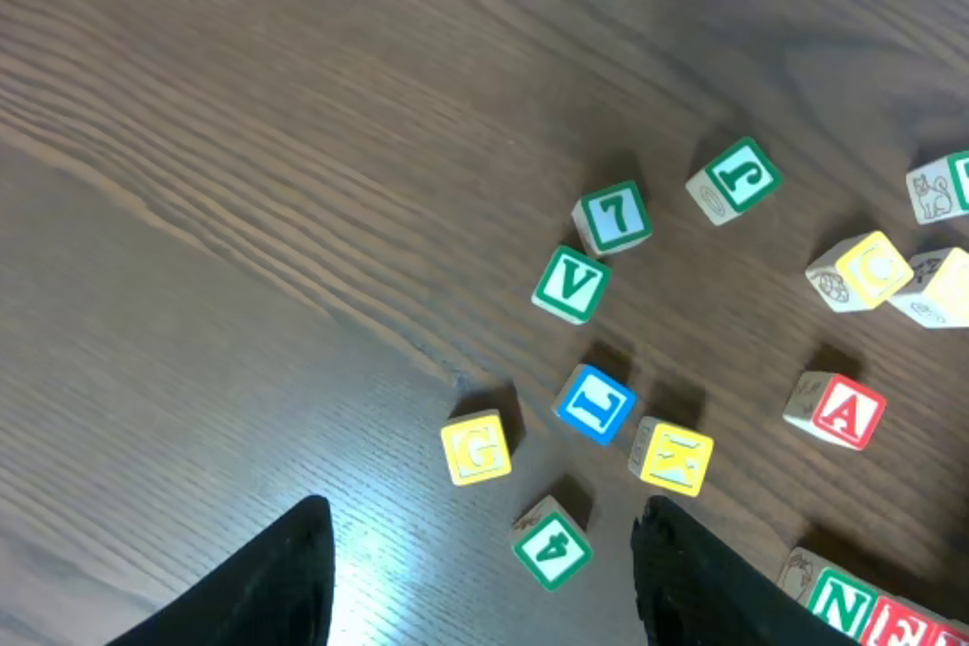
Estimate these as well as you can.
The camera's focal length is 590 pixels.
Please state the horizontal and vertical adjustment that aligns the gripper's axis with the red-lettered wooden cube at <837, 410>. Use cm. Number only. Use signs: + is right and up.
+17.8, -9.3
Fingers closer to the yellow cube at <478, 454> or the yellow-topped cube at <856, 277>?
yellow cube
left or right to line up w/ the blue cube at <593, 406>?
right
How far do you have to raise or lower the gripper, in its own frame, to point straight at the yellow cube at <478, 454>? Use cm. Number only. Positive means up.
-11.4
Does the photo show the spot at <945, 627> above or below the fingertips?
below
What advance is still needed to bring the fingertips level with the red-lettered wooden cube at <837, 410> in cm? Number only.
16.9
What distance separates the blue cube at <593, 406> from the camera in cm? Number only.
29.0
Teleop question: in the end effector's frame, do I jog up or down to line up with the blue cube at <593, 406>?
down
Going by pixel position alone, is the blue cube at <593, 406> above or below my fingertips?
above
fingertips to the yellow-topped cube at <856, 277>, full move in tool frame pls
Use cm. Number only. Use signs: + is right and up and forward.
+18.9, -3.4, +20.0
